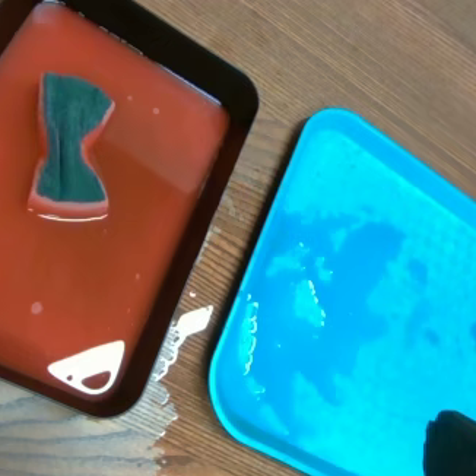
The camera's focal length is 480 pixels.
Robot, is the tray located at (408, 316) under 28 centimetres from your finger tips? nope
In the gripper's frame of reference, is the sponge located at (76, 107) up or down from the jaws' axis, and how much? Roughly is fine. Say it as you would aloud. three centimetres up
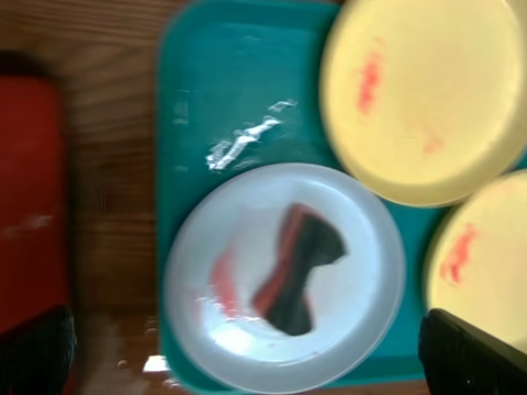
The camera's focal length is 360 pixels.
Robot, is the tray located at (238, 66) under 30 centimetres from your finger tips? yep
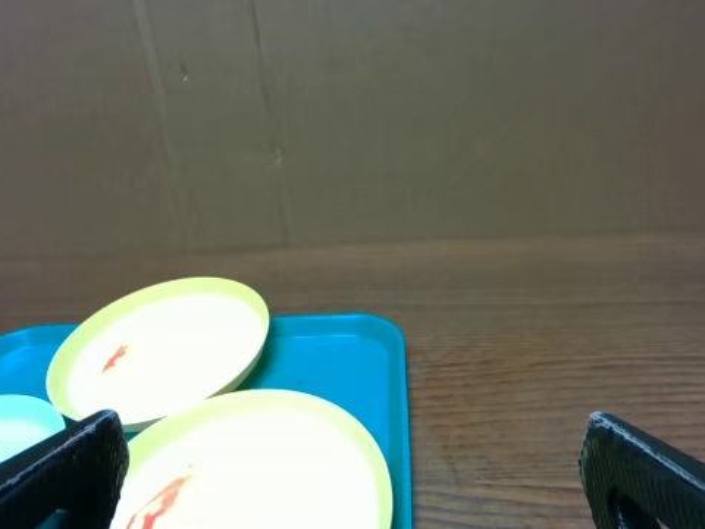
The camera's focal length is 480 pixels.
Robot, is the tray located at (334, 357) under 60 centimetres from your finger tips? yep
